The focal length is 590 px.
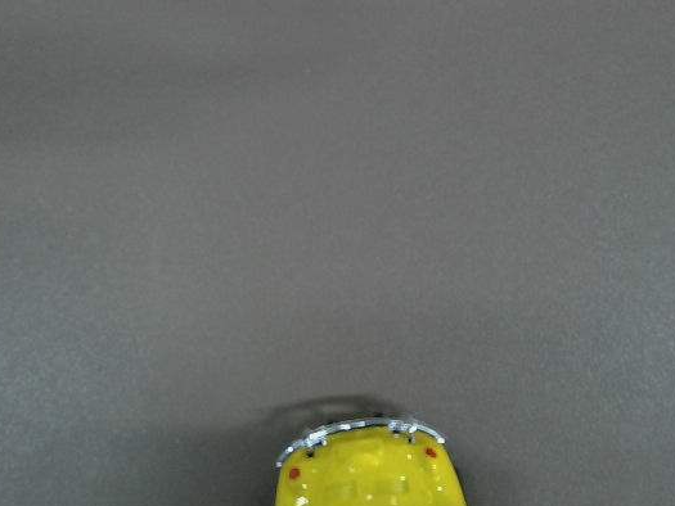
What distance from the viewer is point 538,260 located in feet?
0.517

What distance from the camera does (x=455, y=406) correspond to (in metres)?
0.158

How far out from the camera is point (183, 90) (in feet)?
0.523

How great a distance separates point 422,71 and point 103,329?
110 millimetres

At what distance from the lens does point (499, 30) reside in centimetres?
15.8

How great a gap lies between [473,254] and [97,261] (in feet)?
0.333

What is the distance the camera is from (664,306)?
0.157 metres

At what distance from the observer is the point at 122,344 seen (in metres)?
0.160

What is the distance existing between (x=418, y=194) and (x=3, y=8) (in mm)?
123

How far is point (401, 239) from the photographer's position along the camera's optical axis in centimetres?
15.8

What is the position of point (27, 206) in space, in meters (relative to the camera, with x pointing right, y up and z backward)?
(-0.084, 0.013, -0.161)

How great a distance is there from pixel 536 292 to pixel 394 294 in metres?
0.038

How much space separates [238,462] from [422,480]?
5.2cm

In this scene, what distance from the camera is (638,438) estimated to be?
6.17 inches

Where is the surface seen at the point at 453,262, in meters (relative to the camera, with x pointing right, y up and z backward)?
(0.031, -0.003, -0.158)

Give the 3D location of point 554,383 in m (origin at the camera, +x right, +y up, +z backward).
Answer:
(0.058, -0.035, -0.157)

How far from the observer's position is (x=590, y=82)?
0.157 meters

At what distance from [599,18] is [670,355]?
91mm
